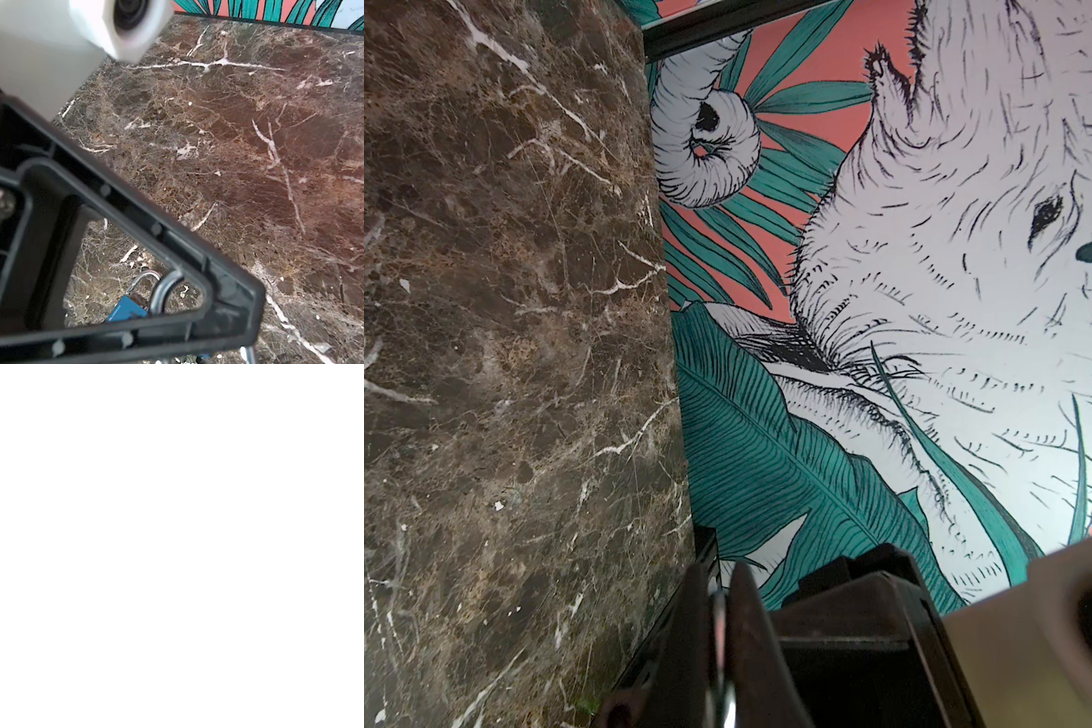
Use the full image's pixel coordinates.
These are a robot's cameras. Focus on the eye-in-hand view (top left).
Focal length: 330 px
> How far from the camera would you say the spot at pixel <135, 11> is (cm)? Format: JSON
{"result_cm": 12.6}
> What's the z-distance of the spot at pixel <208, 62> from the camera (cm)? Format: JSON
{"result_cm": 54.7}
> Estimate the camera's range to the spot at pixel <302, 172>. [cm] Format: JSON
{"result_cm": 37.3}
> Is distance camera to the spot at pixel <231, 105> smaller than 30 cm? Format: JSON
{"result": false}
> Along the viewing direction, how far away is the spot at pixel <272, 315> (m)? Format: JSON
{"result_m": 0.294}
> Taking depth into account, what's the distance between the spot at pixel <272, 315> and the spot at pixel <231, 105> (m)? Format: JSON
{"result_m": 0.279}
